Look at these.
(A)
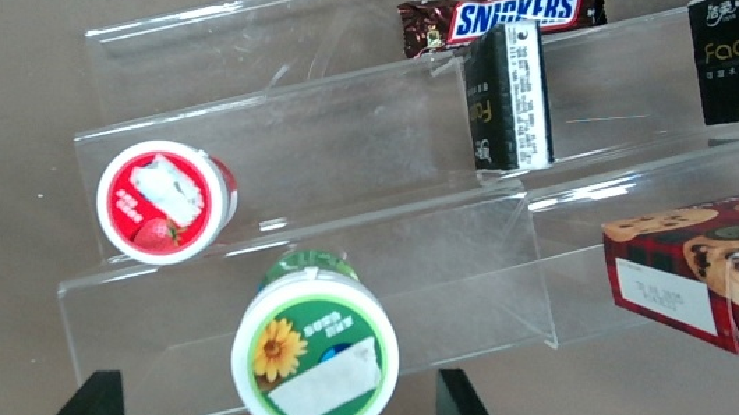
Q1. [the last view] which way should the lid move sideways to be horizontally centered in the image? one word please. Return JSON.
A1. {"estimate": "right"}

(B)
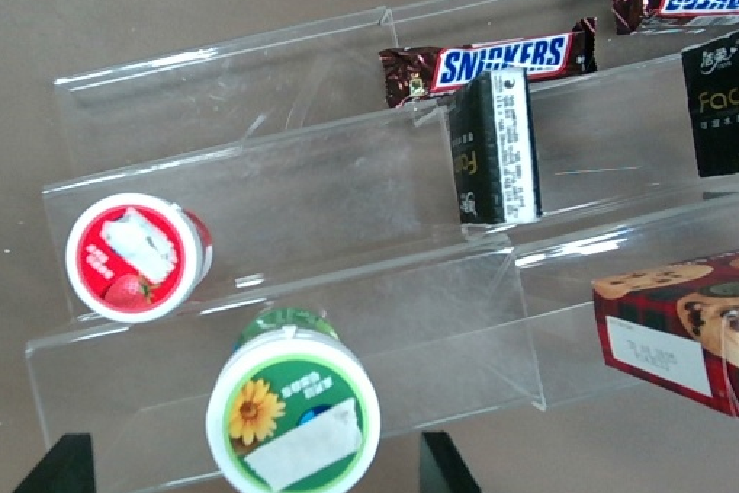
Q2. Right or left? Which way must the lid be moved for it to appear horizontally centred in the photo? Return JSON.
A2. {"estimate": "right"}

